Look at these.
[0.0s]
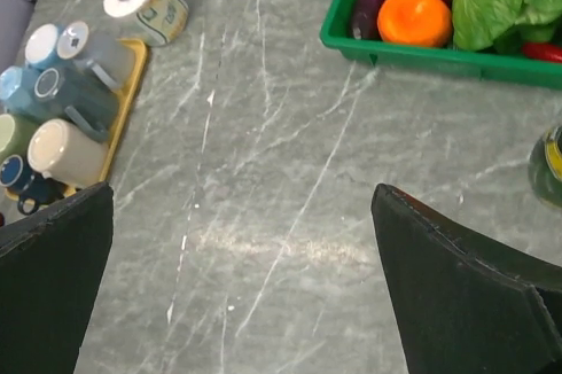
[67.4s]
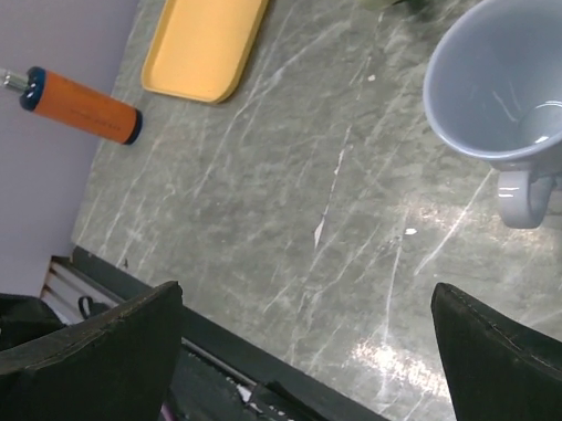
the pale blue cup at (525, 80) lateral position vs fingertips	12 centimetres right.
